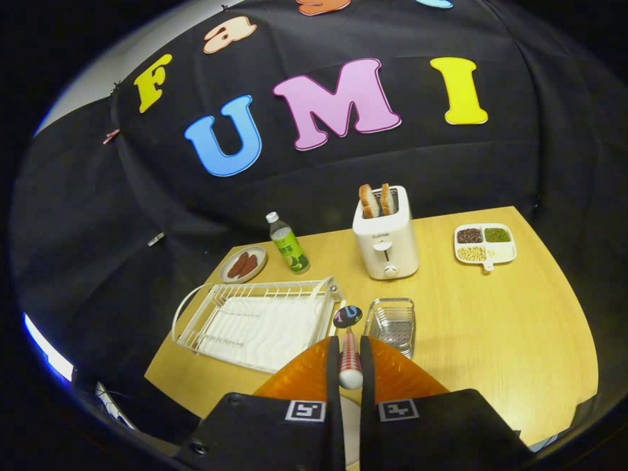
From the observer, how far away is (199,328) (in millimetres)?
576

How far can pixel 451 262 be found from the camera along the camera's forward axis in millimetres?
461

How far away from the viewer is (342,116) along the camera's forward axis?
0.618 m

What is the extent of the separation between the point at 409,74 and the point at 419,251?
0.594m

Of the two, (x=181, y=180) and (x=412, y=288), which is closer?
(x=412, y=288)

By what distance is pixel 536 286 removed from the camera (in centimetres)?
29.0

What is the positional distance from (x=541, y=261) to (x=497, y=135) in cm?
48.6

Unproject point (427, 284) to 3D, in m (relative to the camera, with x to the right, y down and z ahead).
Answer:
(0.236, 0.117, 0.440)

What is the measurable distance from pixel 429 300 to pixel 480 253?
181 millimetres

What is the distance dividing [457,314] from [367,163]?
56.0cm

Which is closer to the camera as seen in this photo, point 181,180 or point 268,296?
point 268,296

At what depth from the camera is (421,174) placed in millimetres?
671

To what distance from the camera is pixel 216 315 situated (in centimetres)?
60.4

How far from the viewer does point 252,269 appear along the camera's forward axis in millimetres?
742

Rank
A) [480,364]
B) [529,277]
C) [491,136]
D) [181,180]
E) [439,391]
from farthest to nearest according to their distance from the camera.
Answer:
[181,180], [491,136], [529,277], [480,364], [439,391]

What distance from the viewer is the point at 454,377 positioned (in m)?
0.244

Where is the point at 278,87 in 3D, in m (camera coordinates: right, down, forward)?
(-0.137, -0.531, 0.592)

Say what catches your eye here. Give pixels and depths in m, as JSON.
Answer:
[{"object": "divided tray", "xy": [485, 246], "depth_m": 0.432}, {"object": "basket", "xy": [392, 325], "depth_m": 0.370}, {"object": "toaster", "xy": [385, 240], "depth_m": 0.435}, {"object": "worktop", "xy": [504, 329], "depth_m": 0.266}, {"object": "rack", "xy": [256, 322], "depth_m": 0.524}, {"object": "bottle", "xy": [288, 244], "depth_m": 0.602}]
